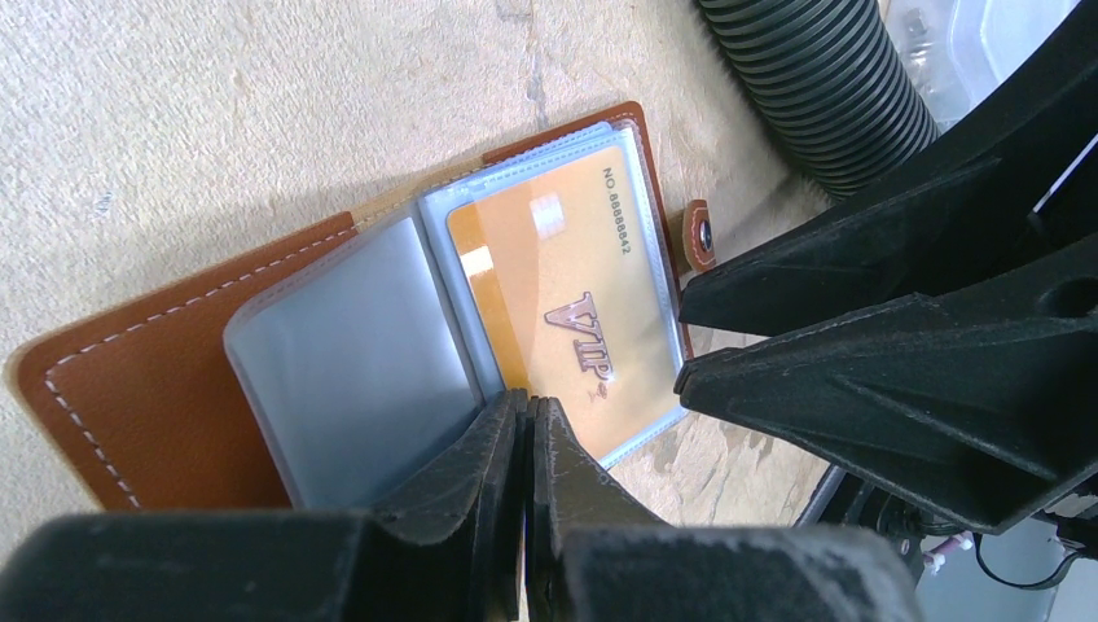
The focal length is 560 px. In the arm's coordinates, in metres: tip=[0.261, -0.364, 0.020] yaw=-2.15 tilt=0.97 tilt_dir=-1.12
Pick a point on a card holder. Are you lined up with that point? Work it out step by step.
Card holder: pixel (123, 382)
Going straight down, the gripper lands at: (505, 400)
Offset right in the picture ≈ -0.086 m
Offset up in the picture ≈ 0.014 m
Picture right, in the arm's axes = (cos(yaw), sin(yaw)) = (cos(-2.15), sin(-2.15)) = (-0.547, -0.837)
Picture up, in the arm's axes = (-sin(yaw), cos(yaw)) = (0.837, -0.547)
Move = offset right · picture right + offset up · picture up = -0.086 · (-0.547, -0.837) + 0.014 · (0.837, -0.547) = (0.059, 0.064) m
Goal = tip + move = (0.261, -0.364) + (0.059, 0.064) = (0.320, -0.300) m
Distance to move = √(0.059² + 0.064²) = 0.087 m
Lined up (within 0.02 m)? 0.087 ≥ 0.02, so no
